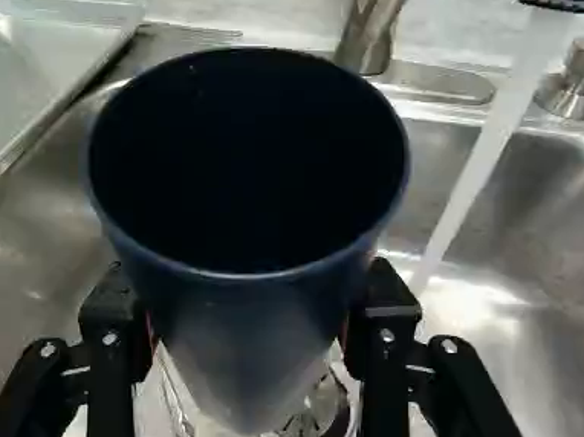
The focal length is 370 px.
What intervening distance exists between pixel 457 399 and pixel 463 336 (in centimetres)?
34.2

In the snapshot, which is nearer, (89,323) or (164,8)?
(89,323)

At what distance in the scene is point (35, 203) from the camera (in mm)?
271

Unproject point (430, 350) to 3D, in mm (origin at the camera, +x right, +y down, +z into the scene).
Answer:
(44, 43, 132)

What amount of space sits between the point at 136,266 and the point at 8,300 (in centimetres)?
28.1

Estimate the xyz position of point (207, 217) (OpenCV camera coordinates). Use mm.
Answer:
(-37, 0, 155)

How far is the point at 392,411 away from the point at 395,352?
0.02 m

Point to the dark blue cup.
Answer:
(246,315)

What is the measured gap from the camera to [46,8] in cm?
38.1

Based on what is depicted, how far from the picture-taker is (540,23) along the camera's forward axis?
0.428 ft

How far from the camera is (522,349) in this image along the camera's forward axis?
0.42 m

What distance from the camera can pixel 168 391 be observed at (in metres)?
0.37

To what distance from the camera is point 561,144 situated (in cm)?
34.0

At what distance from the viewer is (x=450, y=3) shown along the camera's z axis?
376mm

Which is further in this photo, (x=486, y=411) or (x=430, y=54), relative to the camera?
(x=430, y=54)

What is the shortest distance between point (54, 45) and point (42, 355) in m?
0.39

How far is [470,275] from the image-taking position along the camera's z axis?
0.44m

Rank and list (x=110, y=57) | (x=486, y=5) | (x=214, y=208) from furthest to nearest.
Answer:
(x=486, y=5), (x=110, y=57), (x=214, y=208)
